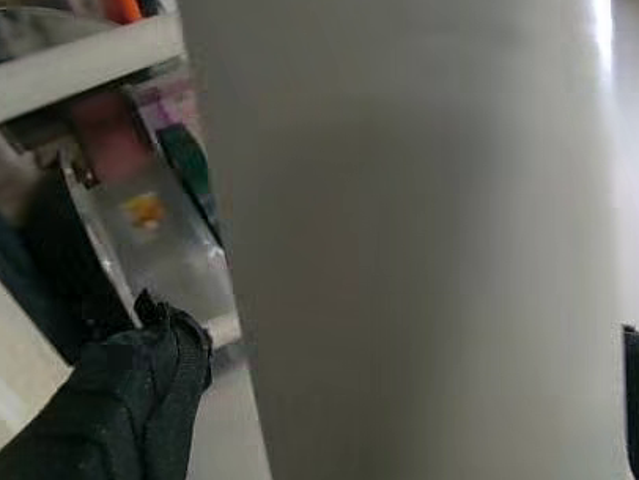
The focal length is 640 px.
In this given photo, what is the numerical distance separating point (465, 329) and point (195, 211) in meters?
0.85

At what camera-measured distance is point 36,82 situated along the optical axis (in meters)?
0.45

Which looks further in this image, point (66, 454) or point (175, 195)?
point (175, 195)

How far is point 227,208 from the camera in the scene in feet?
0.23

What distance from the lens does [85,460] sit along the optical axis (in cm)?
6.4

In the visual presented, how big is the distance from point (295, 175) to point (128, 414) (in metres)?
0.03

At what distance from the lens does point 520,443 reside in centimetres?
5.9

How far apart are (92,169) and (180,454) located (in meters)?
0.95

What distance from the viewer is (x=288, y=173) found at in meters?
0.06

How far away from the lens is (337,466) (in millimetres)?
65

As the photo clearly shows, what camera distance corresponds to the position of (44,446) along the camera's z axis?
0.216 ft

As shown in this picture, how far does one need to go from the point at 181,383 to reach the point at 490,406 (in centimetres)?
4.6

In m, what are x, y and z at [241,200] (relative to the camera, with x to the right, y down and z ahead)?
(-0.008, -0.004, 0.068)

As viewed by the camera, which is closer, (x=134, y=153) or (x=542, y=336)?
(x=542, y=336)

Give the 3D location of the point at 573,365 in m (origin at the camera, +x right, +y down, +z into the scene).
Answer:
(0.024, 0.012, 0.060)

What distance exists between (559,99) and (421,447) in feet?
0.11

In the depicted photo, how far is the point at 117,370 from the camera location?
0.08 m

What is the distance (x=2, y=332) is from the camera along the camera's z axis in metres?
0.56

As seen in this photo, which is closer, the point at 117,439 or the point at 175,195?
the point at 117,439

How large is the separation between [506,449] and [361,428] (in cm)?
1.4

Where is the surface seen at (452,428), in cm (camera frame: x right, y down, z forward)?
(1.3, 1.8, 6.0)
